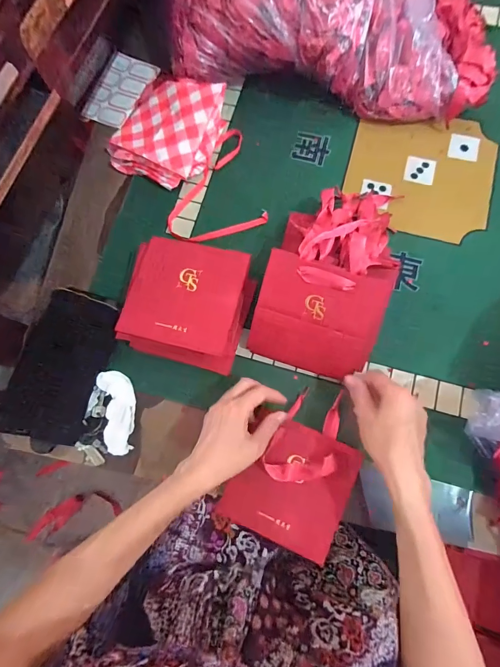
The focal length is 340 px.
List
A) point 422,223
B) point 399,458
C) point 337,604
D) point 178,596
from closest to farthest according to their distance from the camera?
point 399,458 < point 178,596 < point 337,604 < point 422,223

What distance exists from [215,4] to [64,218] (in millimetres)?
365

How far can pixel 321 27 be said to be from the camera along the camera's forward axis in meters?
0.45

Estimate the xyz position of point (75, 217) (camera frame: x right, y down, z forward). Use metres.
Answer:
(-0.281, -0.186, 0.550)

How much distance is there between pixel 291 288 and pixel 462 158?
37.2 centimetres

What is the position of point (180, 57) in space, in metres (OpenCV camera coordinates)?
(-0.102, -0.404, 0.501)

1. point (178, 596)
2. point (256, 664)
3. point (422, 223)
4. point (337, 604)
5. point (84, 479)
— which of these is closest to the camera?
point (256, 664)

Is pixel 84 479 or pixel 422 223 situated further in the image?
pixel 84 479

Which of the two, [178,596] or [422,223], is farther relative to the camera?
[422,223]

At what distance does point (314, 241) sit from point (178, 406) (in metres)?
0.28

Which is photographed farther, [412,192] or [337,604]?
[412,192]

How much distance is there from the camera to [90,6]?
41.2cm

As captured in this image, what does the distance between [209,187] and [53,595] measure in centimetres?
52.6

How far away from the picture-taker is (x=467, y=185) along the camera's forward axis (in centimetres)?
51.6

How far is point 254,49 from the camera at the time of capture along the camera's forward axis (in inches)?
19.43

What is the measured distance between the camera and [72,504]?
903 millimetres

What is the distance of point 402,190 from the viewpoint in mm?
520

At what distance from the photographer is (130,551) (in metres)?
0.34

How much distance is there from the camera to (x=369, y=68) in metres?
0.49

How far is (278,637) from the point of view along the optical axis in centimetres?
39.6

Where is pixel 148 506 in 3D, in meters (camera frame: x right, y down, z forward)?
(-0.105, 0.179, 0.353)

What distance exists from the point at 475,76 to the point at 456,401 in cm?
46.4

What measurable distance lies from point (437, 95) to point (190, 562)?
71.3 cm
